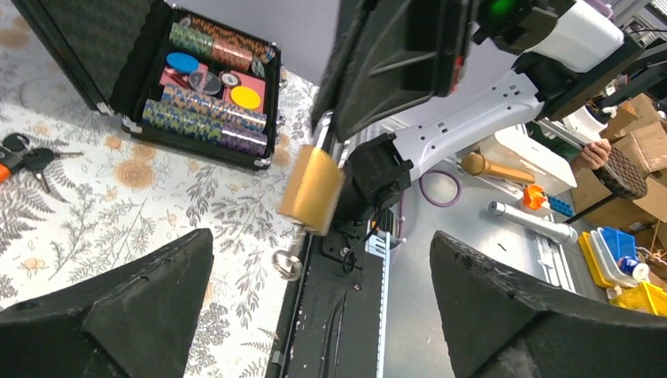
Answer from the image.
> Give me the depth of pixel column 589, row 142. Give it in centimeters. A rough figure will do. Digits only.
128
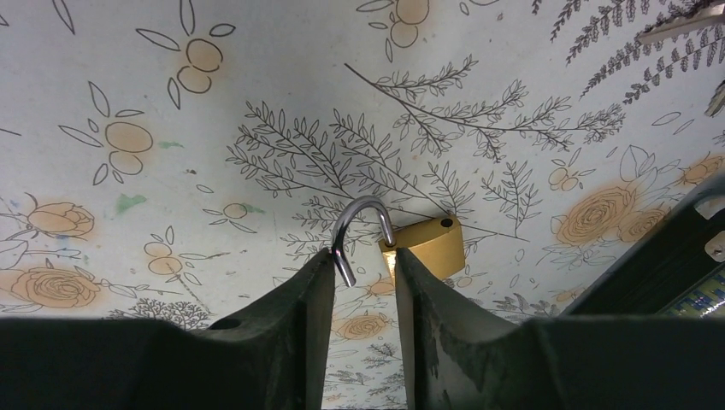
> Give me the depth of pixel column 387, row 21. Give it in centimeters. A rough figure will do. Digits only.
11
